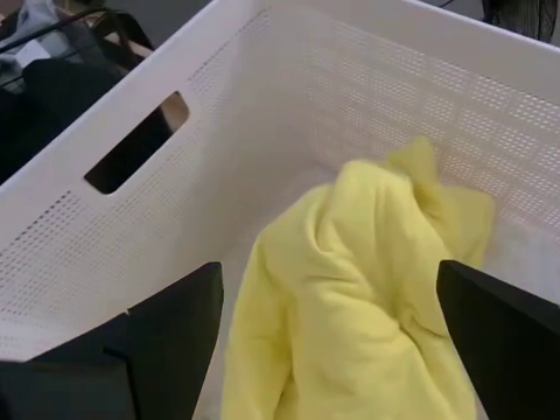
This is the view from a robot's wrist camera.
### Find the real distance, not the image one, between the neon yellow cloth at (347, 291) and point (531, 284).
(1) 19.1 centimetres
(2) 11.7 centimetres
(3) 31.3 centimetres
2

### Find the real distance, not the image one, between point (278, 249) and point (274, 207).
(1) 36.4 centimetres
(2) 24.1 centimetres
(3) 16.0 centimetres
3

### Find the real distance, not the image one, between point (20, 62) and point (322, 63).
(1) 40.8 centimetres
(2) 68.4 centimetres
1

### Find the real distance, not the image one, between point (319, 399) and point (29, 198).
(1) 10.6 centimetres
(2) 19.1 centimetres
2

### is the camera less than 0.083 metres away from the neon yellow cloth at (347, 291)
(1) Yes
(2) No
2

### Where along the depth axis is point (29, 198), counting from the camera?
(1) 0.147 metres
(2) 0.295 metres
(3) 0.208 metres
3

